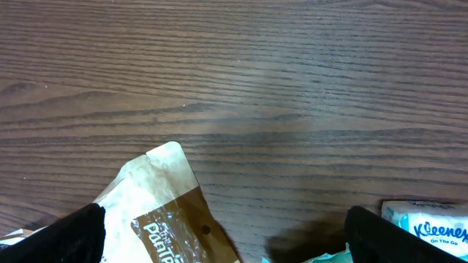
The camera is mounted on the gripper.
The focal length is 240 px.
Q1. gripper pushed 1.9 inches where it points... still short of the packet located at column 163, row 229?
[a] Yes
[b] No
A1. [a]

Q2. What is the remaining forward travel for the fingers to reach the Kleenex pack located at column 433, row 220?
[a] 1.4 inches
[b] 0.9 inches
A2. [a]

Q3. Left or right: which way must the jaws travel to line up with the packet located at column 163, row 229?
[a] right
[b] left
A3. [b]

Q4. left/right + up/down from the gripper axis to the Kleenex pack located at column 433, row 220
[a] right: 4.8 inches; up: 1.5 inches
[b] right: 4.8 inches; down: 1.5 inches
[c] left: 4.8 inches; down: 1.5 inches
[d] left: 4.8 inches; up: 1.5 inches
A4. [b]

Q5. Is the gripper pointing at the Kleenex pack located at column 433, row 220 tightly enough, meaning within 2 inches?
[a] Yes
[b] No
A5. [b]

